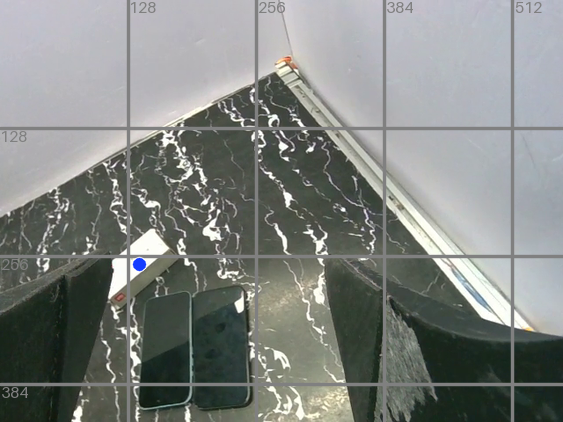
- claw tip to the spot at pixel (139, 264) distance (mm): 425
